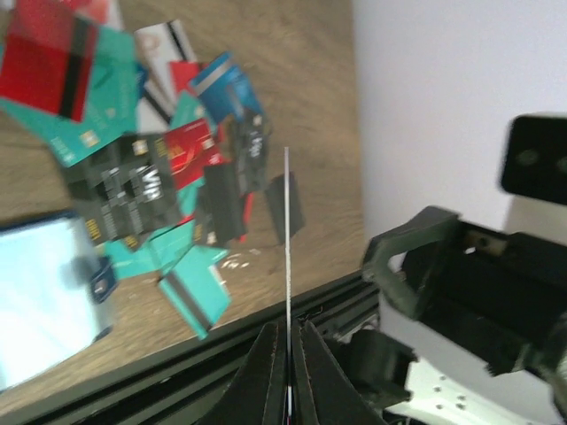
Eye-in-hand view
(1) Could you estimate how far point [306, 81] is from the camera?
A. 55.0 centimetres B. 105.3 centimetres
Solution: A.
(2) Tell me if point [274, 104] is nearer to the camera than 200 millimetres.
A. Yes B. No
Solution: B.
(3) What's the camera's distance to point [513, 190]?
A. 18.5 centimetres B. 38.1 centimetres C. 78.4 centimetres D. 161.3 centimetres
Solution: A.
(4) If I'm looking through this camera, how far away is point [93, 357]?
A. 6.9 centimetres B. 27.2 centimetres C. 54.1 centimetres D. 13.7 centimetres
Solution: B.
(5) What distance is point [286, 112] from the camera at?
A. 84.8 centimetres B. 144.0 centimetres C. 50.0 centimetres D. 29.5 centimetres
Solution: C.
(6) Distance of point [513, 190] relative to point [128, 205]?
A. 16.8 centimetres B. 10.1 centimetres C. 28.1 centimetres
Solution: C.
